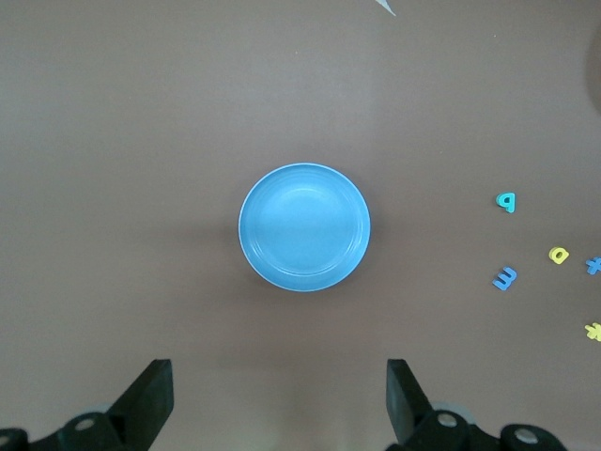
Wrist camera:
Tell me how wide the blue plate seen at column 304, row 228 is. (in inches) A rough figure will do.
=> approximately 8 in
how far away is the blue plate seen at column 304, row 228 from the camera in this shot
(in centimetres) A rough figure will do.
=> approximately 56 cm
